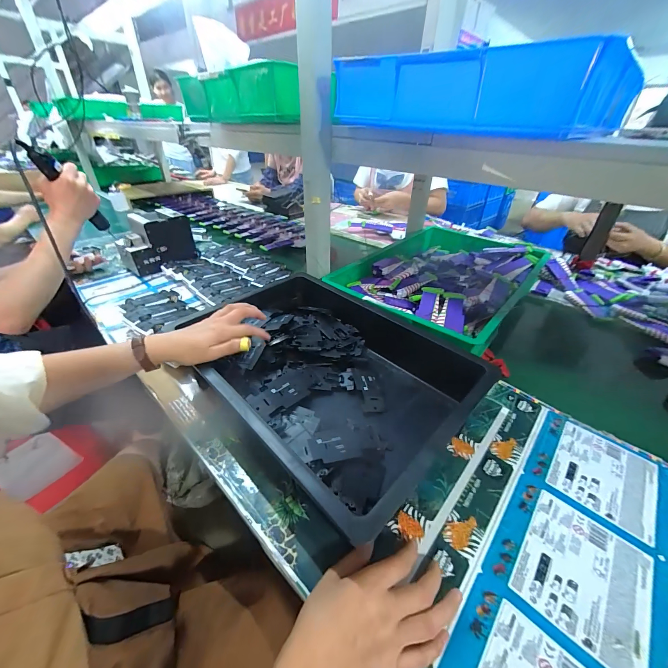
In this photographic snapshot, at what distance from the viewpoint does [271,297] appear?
68.8 cm

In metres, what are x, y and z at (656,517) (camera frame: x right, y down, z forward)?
(0.379, 0.216, 0.349)

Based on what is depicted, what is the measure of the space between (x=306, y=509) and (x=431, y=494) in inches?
6.21

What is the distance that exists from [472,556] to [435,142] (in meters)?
0.54

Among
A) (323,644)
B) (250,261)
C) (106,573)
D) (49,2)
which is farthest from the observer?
(49,2)

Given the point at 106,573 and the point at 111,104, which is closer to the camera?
the point at 106,573

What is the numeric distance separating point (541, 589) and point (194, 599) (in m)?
0.48

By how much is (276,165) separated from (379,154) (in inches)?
61.14

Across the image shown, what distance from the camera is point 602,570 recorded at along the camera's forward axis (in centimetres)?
31.0

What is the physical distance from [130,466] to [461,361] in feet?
2.29

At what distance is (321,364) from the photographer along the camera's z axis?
532mm

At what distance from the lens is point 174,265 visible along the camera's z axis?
0.86m

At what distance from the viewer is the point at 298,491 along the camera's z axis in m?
0.38

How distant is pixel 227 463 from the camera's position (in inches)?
16.03

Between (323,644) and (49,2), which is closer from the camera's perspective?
(323,644)

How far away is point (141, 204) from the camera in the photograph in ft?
4.80

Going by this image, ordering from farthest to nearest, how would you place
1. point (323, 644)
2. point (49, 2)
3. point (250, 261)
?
1. point (49, 2)
2. point (250, 261)
3. point (323, 644)

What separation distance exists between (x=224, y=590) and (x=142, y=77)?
2.63 metres

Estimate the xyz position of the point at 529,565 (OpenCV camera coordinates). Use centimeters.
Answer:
(20.7, 24.5, 31.3)

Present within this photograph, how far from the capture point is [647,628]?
0.898 ft

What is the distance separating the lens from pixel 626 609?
0.933 feet

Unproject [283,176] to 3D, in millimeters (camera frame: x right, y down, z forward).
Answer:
(-312, -973, 1831)
